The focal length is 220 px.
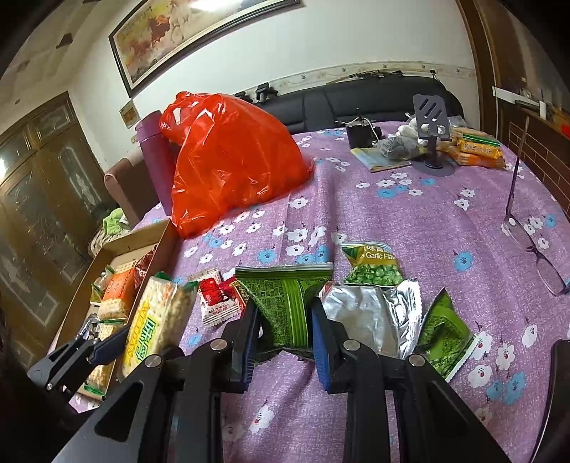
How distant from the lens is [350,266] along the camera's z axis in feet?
0.677

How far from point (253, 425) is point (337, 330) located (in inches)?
4.18

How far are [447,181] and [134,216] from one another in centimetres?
154.9

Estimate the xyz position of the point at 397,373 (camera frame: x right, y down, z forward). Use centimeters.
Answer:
(4.3, 4.7, 6.2)

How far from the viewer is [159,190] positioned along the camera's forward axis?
40.3 cm

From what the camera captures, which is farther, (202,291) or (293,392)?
(202,291)

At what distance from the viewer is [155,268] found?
0.856 feet

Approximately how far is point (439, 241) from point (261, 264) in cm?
19.7

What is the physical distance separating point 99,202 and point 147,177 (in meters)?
2.124

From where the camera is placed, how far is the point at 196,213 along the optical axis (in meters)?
0.327

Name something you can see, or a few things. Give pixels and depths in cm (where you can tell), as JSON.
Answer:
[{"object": "silver pouch", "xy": [366, 320], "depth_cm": 13.7}, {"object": "phone stand", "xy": [432, 142], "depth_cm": 27.4}, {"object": "purple flask", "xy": [155, 156], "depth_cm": 36.1}, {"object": "green snack packet", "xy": [285, 302], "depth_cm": 10.7}, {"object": "cardboard box", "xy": [71, 313]}, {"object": "red plastic bag", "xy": [228, 160], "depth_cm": 29.8}]

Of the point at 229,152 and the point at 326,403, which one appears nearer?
the point at 326,403

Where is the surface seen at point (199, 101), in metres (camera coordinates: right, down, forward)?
(-0.126, -0.222, 0.267)

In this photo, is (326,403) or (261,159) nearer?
(326,403)

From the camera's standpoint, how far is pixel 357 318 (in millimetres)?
141

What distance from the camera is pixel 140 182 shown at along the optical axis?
117.2 cm

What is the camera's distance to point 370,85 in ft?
3.345

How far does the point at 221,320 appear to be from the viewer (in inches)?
7.81
